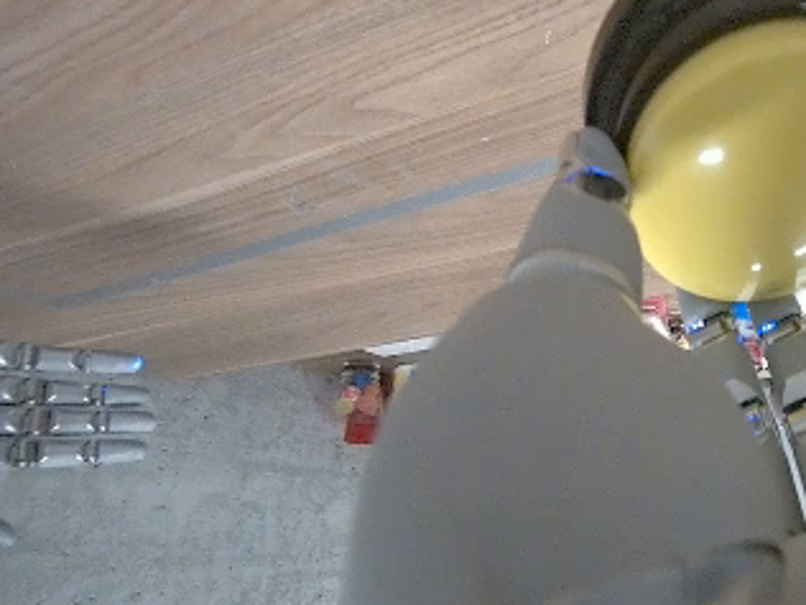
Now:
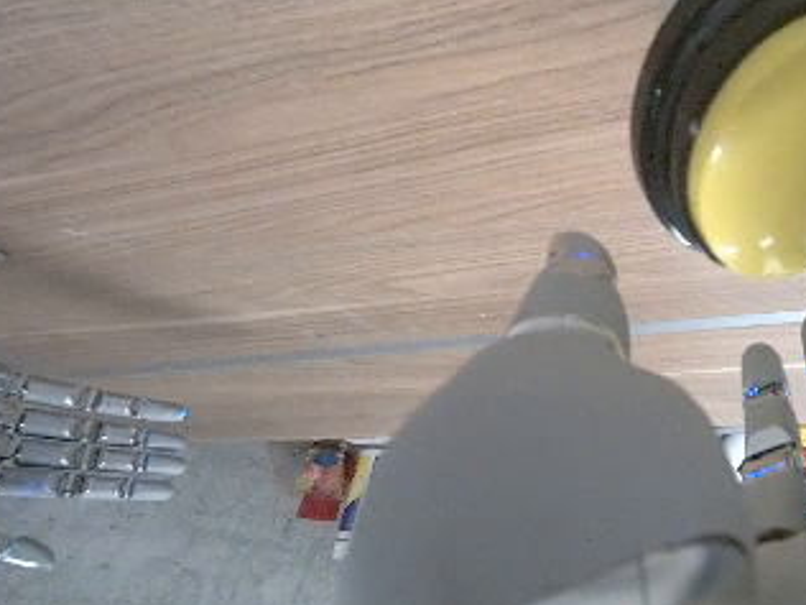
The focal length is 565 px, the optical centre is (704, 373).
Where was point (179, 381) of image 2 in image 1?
[175, 296]
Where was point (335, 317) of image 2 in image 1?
[311, 172]
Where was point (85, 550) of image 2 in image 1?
[138, 492]
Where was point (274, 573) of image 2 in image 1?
[333, 499]
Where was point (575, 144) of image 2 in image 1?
out of view
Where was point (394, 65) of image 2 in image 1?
out of view
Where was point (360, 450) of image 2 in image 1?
[394, 365]
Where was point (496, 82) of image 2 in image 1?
out of view
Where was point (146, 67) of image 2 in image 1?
out of view
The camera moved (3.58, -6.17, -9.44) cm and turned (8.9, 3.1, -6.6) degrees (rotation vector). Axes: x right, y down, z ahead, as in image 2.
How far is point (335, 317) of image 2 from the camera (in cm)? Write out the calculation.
Same point in image 1: (311, 172)
Lens distortion: small, but non-square pixels can throw off triangulation
Estimated depth ≈ 53.5 cm
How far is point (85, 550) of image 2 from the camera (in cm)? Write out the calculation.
Same point in image 1: (138, 492)
Lens distortion: small, but non-square pixels can throw off triangulation
Estimated depth ≈ 89.1 cm
